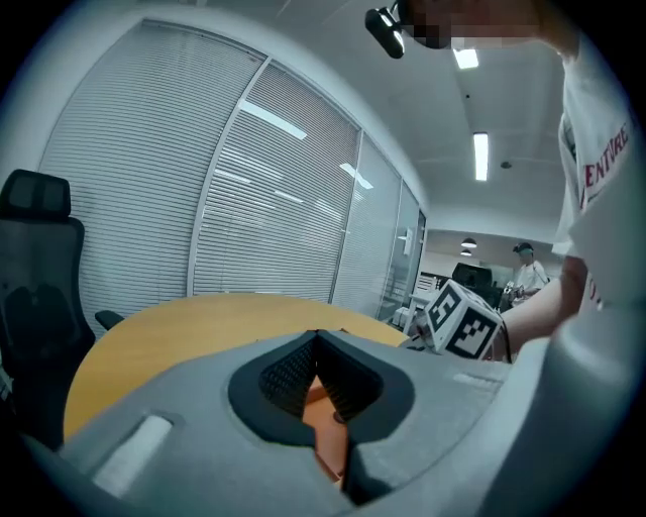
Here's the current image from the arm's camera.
sensor-to-surface at (214, 322) distance: 41.6 cm
how much farther the surface at (364, 126) is than the surface at (309, 195): 30.5 cm
the surface at (196, 269) depth (from camera): 66.8 cm
